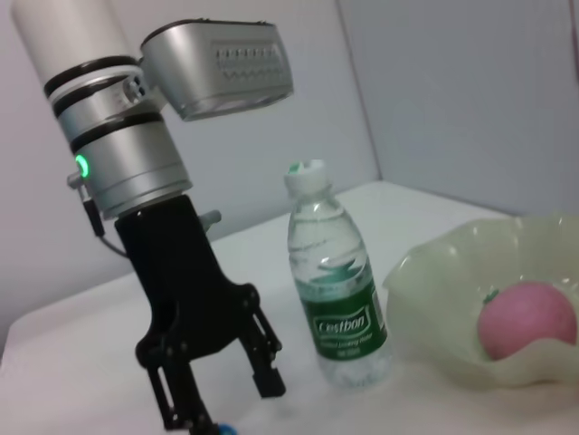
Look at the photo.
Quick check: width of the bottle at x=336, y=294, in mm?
57 mm
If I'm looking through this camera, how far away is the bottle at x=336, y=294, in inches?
15.4 in
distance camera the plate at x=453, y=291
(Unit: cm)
48.0 cm
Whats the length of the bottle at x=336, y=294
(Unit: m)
0.175 m
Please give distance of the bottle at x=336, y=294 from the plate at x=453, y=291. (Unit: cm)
14.1 cm
